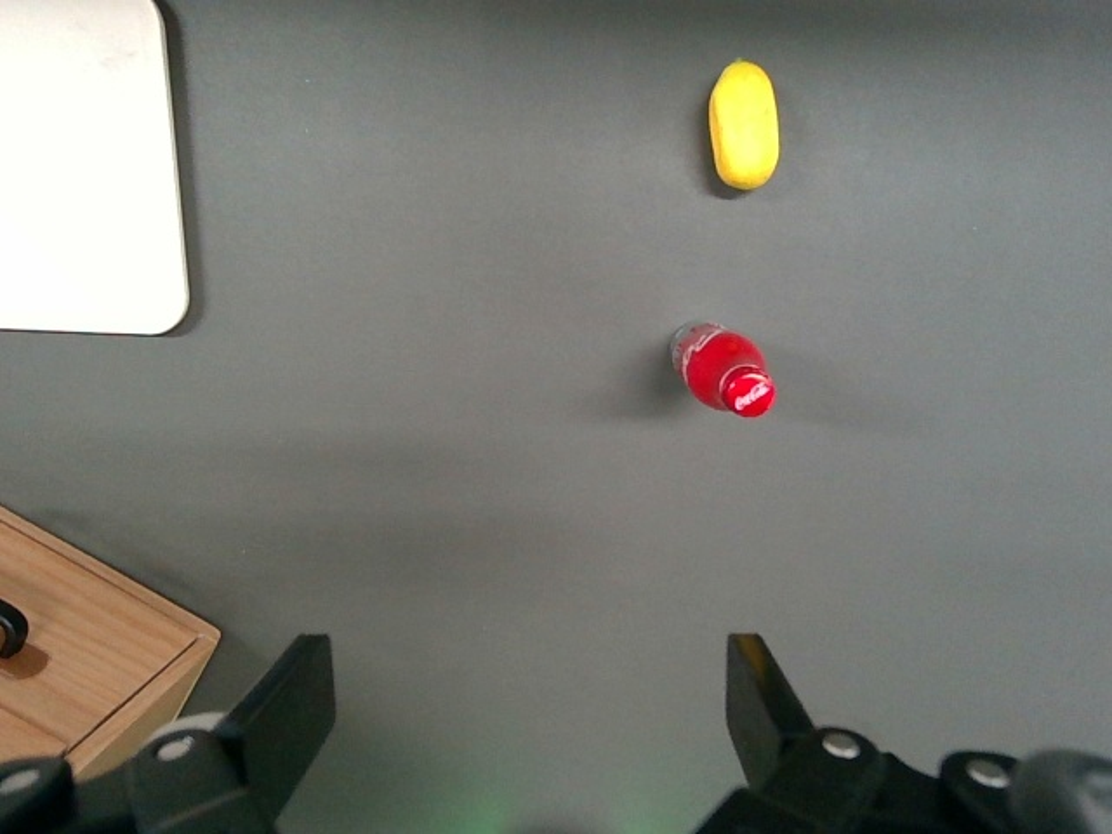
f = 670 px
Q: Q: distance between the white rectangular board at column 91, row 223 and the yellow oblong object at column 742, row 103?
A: ~51.9 cm
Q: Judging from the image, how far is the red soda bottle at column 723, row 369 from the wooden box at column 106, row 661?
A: ~52.1 cm
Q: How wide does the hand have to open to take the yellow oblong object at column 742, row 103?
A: ~4.4 cm
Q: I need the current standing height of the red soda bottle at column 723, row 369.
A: ~18.7 cm
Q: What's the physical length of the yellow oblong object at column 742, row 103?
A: ~8.6 cm
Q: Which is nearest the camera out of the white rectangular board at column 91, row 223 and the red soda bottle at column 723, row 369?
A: the red soda bottle
